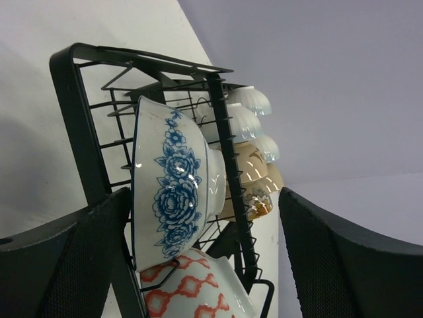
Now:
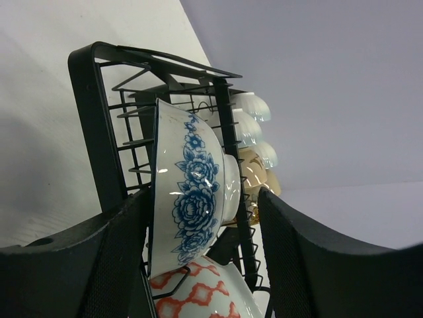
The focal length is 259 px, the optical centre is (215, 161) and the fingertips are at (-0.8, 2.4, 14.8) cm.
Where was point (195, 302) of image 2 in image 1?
[184, 294]
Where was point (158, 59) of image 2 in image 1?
[143, 57]
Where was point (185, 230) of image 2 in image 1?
[167, 224]
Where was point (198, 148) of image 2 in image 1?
[178, 144]
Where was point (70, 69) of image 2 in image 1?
[51, 70]
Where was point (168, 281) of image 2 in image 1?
[159, 274]
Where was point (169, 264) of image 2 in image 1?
[154, 257]
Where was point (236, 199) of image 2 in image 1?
[222, 192]
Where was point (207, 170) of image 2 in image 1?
[187, 165]
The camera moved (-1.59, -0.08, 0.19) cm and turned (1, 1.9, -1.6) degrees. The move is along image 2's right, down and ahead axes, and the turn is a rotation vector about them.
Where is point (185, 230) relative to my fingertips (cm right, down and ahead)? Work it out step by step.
Match in image 1: (167, 224)
Lens distortion: small
With the camera's turn undone = (167, 224) rotated by (-1, -1.9, 1.6) degrees = (156, 228)
Shift in x = 156 - 185 = -29 px
Pixels from centre = 156 - 215 = -59 px
Depth = (focal length × move right - pixels from centre × move ahead) / shift = (259 × (-1.59) - (-59) × 0.19) / (-29) = (-411.81 - (-11.21)) / (-29) = -400.6 / (-29) = 13.8 cm
Right of the camera = (x - centre x) × depth / focal length = (185 - 215) × 13.8 / 259 = -1.6 cm
Down from the camera = (y - centre y) × depth / focal length = (230 - 161) × 13.8 / 259 = 3.7 cm
Offset = (right, down, depth) - fingertips = (-1.6, 3.7, 13.8) - (-0.8, 2.4, 14.8) = (-0.8, 1.3, -1.0) cm
Between the fingers? yes
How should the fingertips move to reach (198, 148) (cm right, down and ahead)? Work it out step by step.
Match in image 1: (178, 144)
Lens distortion: small
With the camera's turn undone = (178, 144) rotated by (-1, -1.9, 1.6) degrees = (170, 147)
Shift in x = 170 - 198 = -28 px
Pixels from centre = 170 - 215 = -45 px
Depth = (focal length × move right - pixels from centre × move ahead) / shift = (259 × (-1.59) - (-45) × 0.19) / (-28) = (-411.81 - (-8.55)) / (-28) = -403.26 / (-28) = 14.4 cm
Right of the camera = (x - centre x) × depth / focal length = (198 - 215) × 14.4 / 259 = -0.9 cm
Down from the camera = (y - centre y) × depth / focal length = (148 - 161) × 14.4 / 259 = -0.7 cm
Offset = (right, down, depth) - fingertips = (-0.9, -0.7, 14.4) - (-0.8, 2.4, 14.8) = (-0.1, -3.1, -0.4) cm
Between the fingers? no
